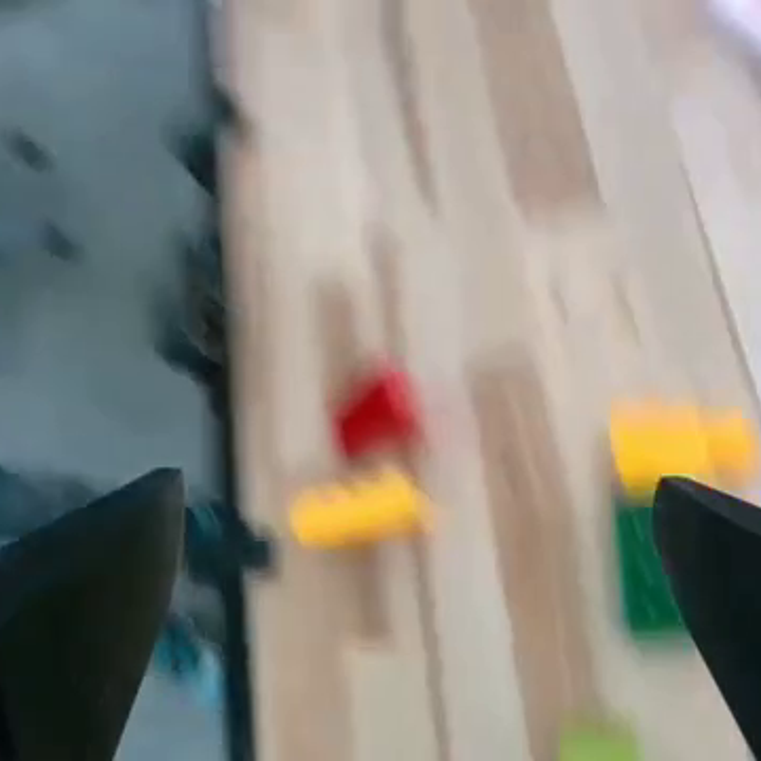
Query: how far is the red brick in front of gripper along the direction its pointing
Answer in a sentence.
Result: The axial distance from the jaws to the red brick is 25.0cm.
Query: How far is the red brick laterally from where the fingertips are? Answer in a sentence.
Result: The left/right gap between the gripper fingers and the red brick measures 0.2cm to the left.
